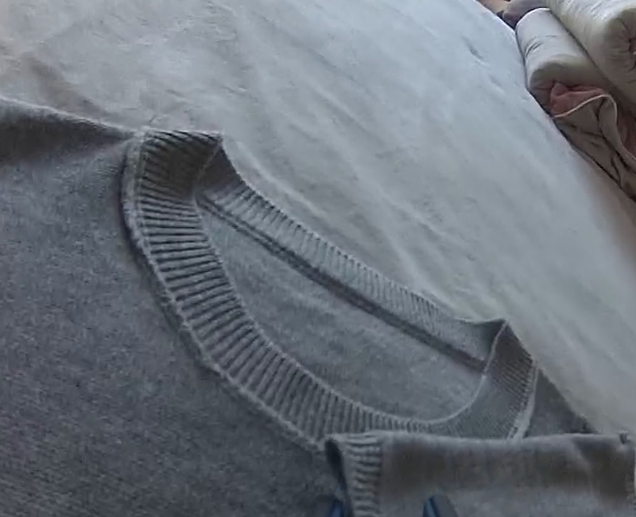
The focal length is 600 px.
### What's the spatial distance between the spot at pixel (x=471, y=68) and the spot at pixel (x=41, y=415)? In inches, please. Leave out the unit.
24.5

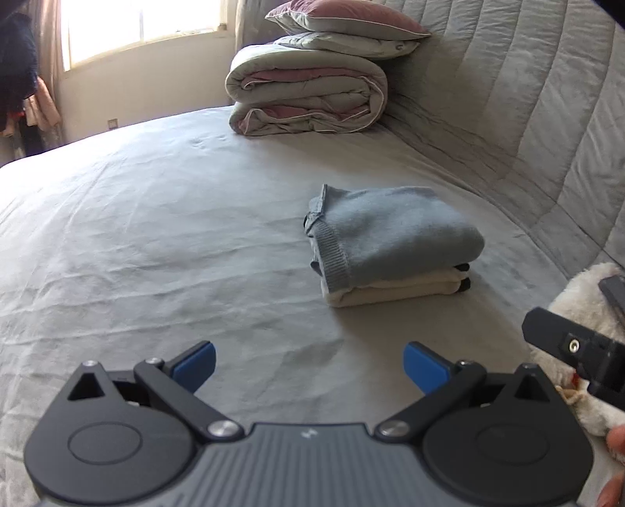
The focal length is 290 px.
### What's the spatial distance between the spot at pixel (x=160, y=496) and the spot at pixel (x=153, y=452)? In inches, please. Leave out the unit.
0.5

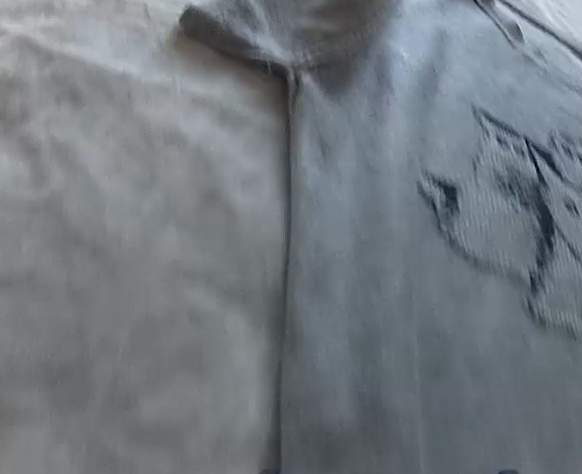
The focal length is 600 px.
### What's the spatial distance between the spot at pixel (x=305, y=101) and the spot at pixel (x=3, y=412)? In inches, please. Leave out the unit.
7.6

